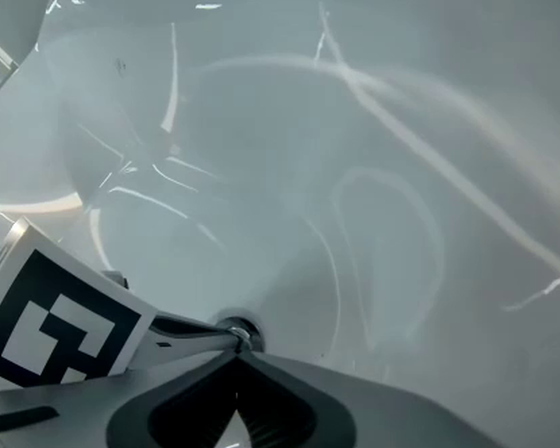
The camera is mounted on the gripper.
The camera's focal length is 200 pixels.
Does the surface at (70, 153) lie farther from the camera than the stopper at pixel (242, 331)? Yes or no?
Yes.
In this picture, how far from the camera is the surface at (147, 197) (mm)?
~298 mm.
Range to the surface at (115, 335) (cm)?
~5.6 cm.
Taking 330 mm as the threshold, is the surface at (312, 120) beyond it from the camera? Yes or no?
No.
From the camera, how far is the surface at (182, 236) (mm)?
~253 mm.
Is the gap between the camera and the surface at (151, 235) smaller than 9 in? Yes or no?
No.
